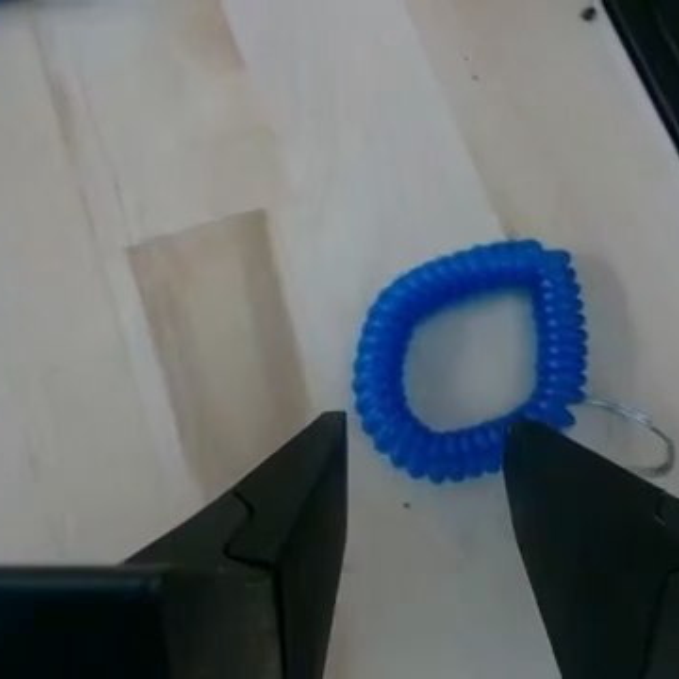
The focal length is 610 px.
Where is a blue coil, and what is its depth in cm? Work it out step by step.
Pixel: (513, 264)
Edge pixels: (353, 386), (586, 339)
Span in pixels = sqrt((586 - 353)^2 + (386 - 339)^2) = 238 px
Real span ≈ 5.0 cm
Distance from the camera = focal length * real span / span in pixels = 610 * 5.0 / 238 = 12.8 cm
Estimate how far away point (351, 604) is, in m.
0.120
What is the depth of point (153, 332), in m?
0.129
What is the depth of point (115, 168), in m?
0.136
